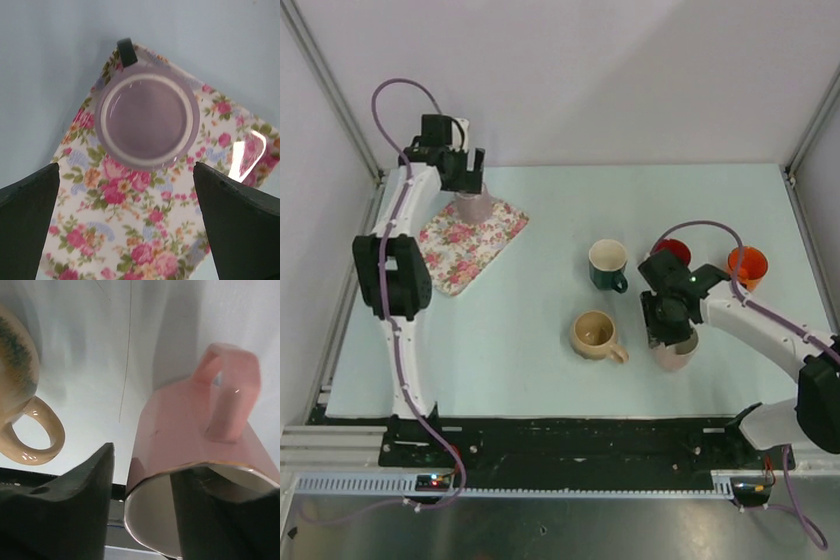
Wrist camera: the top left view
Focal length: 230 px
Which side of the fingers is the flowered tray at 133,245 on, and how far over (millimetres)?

right: 7 mm

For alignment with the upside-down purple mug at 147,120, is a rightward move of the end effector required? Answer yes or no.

yes

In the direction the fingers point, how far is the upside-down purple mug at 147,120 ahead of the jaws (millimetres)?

42 mm

